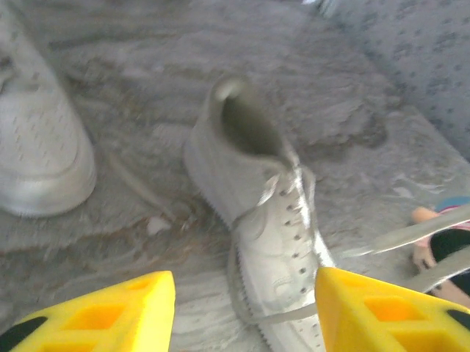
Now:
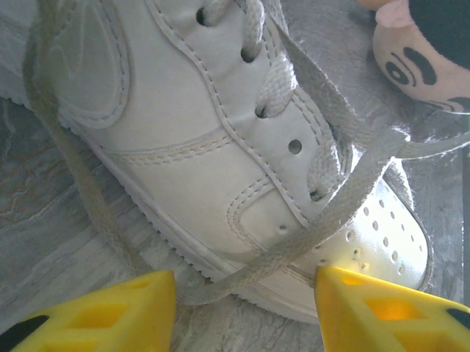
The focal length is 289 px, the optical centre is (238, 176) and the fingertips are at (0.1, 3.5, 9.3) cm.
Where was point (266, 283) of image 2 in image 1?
[276, 327]
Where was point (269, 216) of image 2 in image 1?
[286, 291]
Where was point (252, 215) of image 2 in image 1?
[281, 288]
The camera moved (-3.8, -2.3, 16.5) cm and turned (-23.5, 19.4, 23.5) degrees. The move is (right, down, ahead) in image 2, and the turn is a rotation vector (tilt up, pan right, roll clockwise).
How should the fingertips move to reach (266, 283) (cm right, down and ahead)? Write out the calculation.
Match in image 1: (276, 327)
Lens distortion: small
With the camera's turn undone = (276, 327) rotated by (23.5, -19.4, -23.5) degrees = (208, 193)
Parallax in y = 193 − 283 = -90 px
Pixels from centre = 193 − 176 = 17 px
Depth = (focal length × move down − pixels from centre × move ahead) / parallax = (289 × (-2.3) − 17 × 16.5) / (-90) = (-664.7 − 280.5) / (-90) = -945.2 / (-90) = 10.5 cm
Right of the camera = (x − centre x) × depth / focal length = (266 − 238) × 10.5 / 289 = 1.0 cm
Down from the camera = (y − centre y) × depth / focal length = (283 − 176) × 10.5 / 289 = 3.9 cm
Offset = (right, down, depth) − fingertips = (1.0, 3.9, 10.5) − (0.1, 3.5, 9.3) = (0.9, 0.4, 1.2) cm
Would closing now pinch that exact spot? maybe
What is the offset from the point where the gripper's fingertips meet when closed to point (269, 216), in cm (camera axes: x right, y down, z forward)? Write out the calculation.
Match in image 1: (286, 291)
Lens distortion: small
With the camera's turn undone = (286, 291) rotated by (23.5, -19.4, -23.5) degrees = (204, 162)
Parallax in x = 204 − 269 = -65 px
Pixels from centre = 204 − 238 = -34 px
Depth = (focal length × move right − pixels from centre × move ahead) / parallax = (289 × (-3.8) − (-34) × 16.5) / (-65) = (-1098.2 − (-561)) / (-65) = -537.2 / (-65) = 8.3 cm
Right of the camera = (x − centre x) × depth / focal length = (269 − 238) × 8.3 / 289 = 0.9 cm
Down from the camera = (y − centre y) × depth / focal length = (216 − 176) × 8.3 / 289 = 1.1 cm
Offset = (right, down, depth) − fingertips = (0.9, 1.1, 8.3) − (0.1, 3.5, 9.3) = (0.8, -2.4, -1.0) cm
Would closing now pinch that exact spot? no
